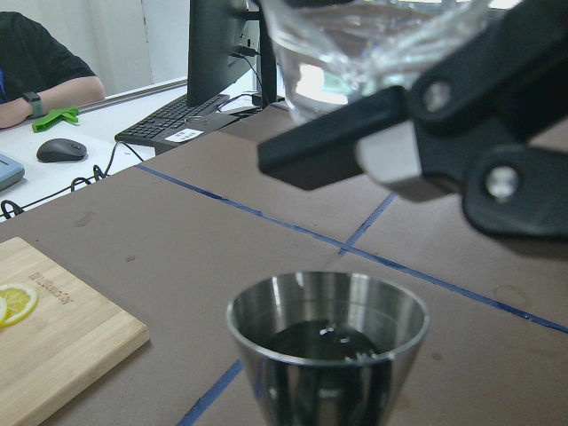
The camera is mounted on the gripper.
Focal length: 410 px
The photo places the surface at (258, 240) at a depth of 52.6 cm.
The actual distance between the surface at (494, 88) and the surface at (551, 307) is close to 46.3 cm.
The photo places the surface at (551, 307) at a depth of 43.5 cm.
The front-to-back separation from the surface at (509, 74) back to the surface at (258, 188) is 58.4 cm.
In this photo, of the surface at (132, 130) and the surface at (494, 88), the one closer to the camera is the surface at (494, 88).
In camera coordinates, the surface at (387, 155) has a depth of 8.0 cm.
